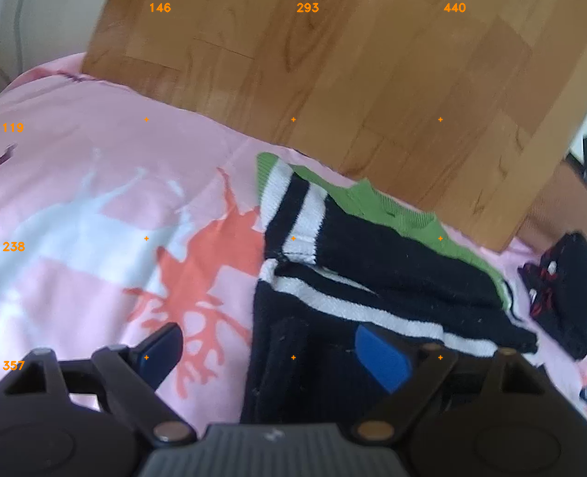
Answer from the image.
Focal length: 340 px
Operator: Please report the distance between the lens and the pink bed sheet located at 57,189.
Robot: Roughly 8.3 in.
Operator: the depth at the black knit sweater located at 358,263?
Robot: Roughly 11.2 in.
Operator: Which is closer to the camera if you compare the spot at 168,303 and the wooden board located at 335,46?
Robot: The spot at 168,303.
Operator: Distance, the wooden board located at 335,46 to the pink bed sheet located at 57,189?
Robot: Roughly 14.5 in.
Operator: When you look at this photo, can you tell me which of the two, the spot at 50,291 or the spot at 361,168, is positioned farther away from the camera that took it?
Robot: The spot at 361,168.
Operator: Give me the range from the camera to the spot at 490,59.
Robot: Roughly 15.6 in.
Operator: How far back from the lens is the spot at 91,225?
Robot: Roughly 8.0 in.
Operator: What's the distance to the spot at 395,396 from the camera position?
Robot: Roughly 2.8 in.
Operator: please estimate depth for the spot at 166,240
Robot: Roughly 9.1 in.
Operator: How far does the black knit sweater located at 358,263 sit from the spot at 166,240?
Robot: Roughly 6.0 in.
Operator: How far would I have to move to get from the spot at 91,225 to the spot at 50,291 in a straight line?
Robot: Roughly 2.4 in.
